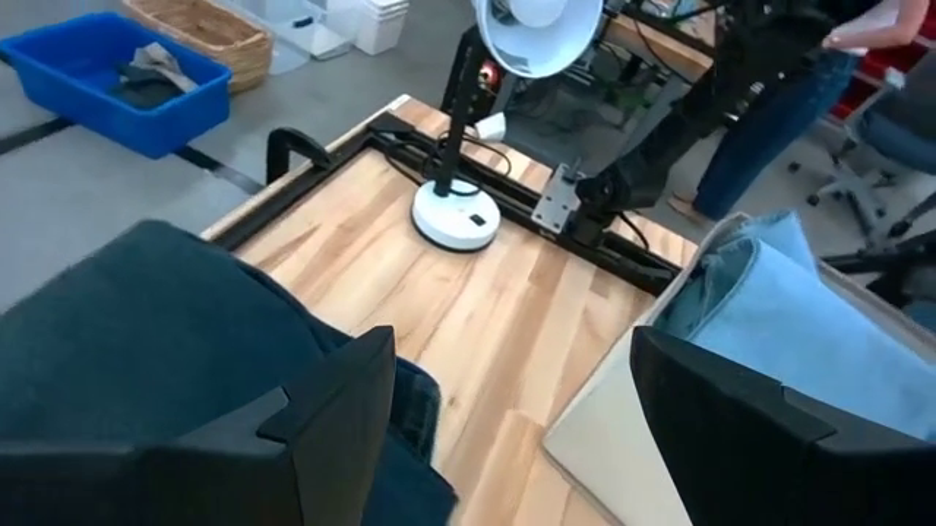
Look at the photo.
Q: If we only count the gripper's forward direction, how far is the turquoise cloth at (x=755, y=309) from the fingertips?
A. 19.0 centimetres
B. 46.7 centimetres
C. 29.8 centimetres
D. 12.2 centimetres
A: C
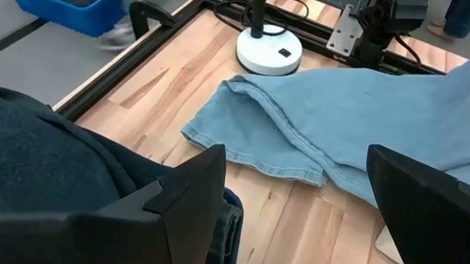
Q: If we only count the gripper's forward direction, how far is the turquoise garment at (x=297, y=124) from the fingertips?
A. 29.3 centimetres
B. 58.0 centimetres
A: A
